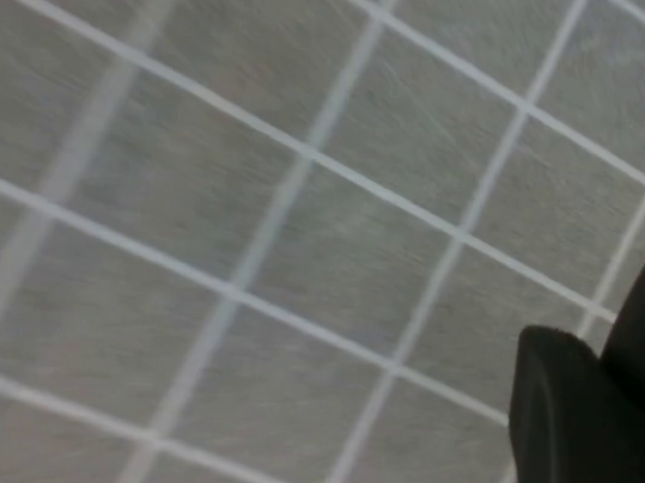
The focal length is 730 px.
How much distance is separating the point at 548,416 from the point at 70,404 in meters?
0.116

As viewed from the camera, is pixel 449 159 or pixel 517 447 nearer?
pixel 517 447

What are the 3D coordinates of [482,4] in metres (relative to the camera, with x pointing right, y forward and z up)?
(0.043, 0.197, 0.064)

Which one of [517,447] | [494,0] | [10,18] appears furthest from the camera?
[494,0]

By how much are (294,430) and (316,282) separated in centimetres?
3.8

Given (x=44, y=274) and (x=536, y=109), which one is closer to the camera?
(x=44, y=274)

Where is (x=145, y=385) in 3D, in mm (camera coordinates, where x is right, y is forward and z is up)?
(-42, 174, -34)

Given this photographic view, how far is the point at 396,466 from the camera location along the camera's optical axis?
19.4 cm

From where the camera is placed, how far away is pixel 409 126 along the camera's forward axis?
19.1 centimetres

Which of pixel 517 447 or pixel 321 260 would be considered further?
pixel 321 260

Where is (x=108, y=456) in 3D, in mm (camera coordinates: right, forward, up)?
(-50, 172, -50)

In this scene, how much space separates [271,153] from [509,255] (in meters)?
0.072

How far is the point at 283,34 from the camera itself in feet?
0.596

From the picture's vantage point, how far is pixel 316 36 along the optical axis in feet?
0.604

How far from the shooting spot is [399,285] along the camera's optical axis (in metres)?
0.192

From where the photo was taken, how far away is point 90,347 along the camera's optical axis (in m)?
0.170

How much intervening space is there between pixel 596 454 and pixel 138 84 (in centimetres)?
13.1

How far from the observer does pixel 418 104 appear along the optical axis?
19.2cm

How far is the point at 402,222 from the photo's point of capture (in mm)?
192

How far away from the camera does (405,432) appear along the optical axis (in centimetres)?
19.4

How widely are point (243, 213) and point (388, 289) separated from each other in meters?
0.043

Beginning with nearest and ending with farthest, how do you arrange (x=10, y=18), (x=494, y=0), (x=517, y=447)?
1. (x=517, y=447)
2. (x=10, y=18)
3. (x=494, y=0)

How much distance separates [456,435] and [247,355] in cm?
6.3
